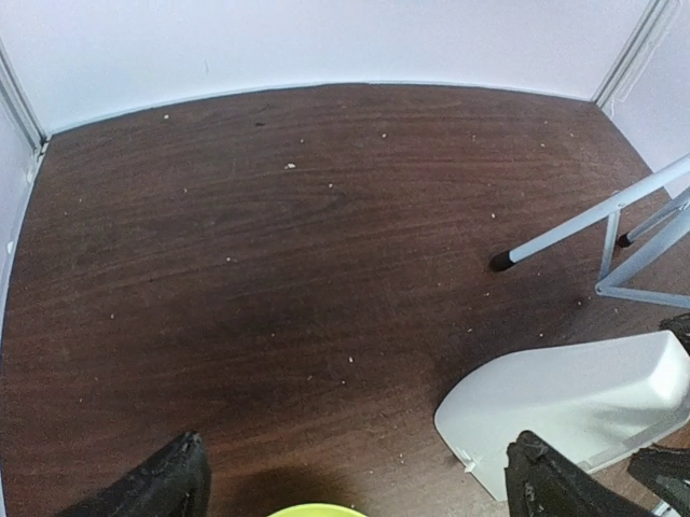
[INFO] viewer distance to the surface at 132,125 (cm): 43
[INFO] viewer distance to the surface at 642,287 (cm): 41
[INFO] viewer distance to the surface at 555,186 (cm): 47
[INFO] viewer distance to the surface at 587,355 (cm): 18
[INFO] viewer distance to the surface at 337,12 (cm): 44
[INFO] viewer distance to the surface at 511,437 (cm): 21
